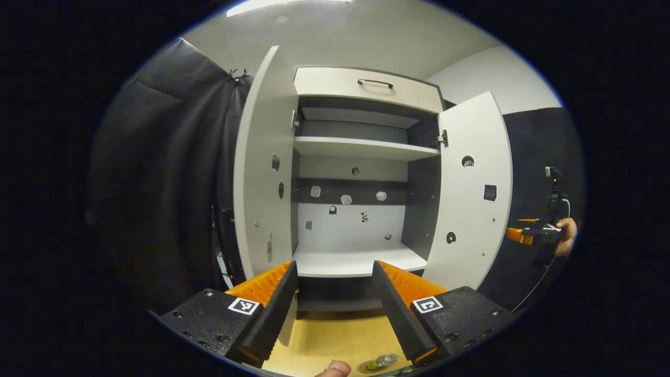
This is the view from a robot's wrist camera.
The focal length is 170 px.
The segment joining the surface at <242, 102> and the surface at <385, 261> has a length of 107 cm.
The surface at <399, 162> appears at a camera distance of 71 cm.
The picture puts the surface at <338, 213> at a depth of 70 cm.
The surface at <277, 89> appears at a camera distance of 23 cm.
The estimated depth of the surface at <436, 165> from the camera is 49 cm.
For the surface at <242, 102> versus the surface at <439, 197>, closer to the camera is the surface at <439, 197>.
